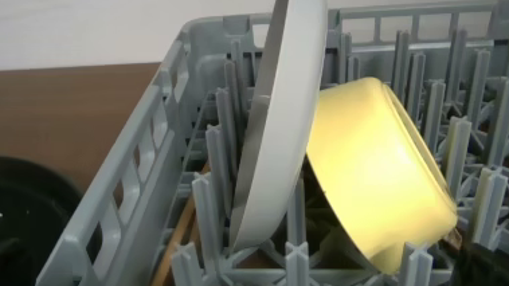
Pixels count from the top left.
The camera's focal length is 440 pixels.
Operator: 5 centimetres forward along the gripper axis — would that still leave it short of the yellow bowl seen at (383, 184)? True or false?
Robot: true
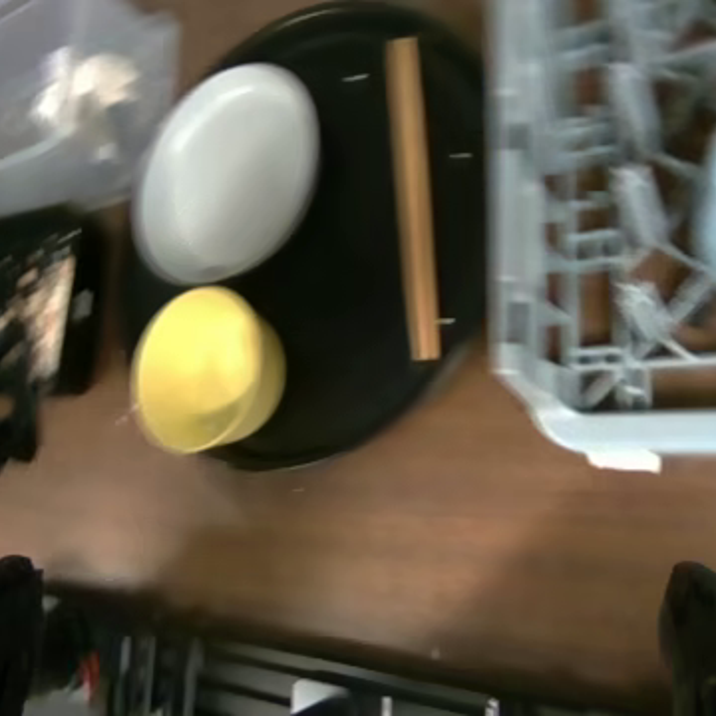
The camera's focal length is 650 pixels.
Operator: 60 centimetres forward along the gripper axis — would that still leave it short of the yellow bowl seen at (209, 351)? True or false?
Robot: false
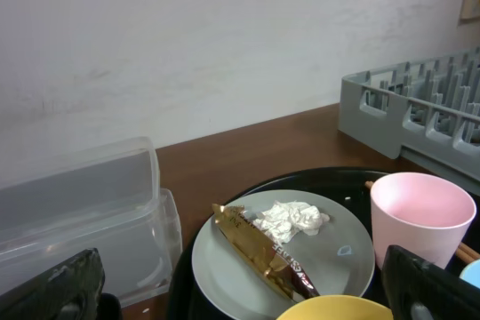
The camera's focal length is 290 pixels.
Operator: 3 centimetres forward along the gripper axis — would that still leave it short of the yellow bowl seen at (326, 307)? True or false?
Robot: true
